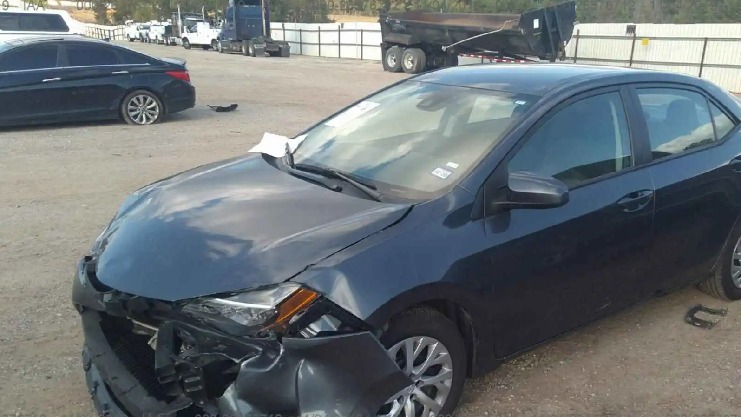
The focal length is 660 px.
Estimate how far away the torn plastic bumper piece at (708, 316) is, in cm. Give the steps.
Edges: (688, 309), (725, 316)
Real size ≈ 26.3 cm
Size in the image = √((725 - 688)² + (316 - 309)²) = 38 px
Depth = focal length × real size / size in the image = 660 × 26.3 / 38 = 456.8 cm
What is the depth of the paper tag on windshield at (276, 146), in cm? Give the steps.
Edges: (247, 151), (305, 135)
Real size ≈ 37.5 cm
Size in the image = √((305 - 247)² + (151 - 135)²) = 60 px
Depth = focal length × real size / size in the image = 660 × 37.5 / 60 = 412.5 cm
